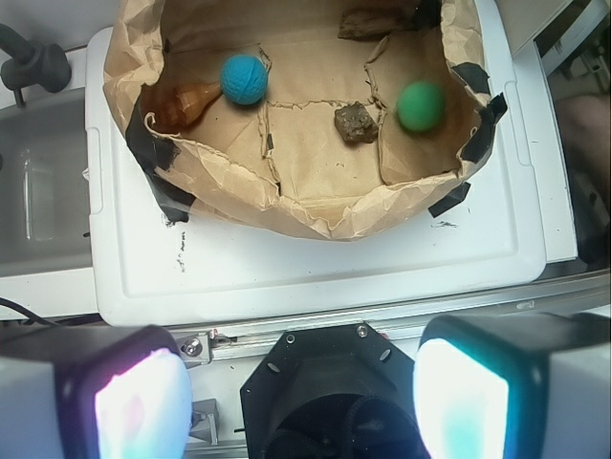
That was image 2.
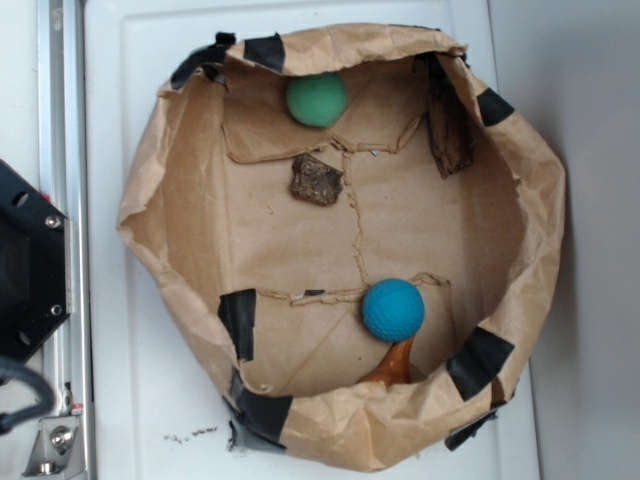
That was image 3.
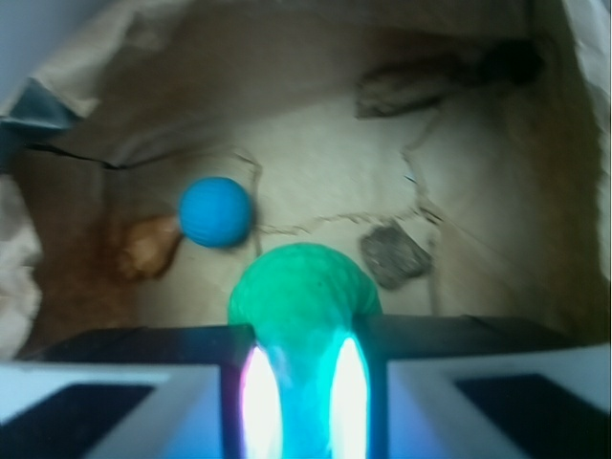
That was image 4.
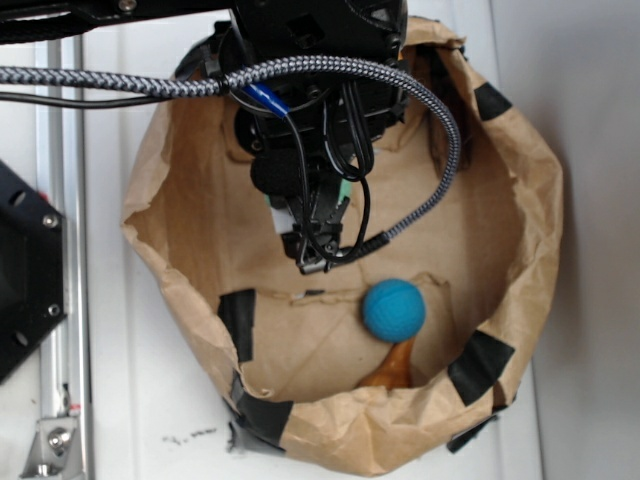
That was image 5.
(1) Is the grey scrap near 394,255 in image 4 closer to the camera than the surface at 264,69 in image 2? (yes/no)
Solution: yes
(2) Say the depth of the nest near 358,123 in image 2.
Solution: 265 millimetres
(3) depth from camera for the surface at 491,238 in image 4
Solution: 174 millimetres
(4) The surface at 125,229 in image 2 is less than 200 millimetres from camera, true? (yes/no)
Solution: no
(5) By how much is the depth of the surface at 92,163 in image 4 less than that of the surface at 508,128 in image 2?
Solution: 97 millimetres
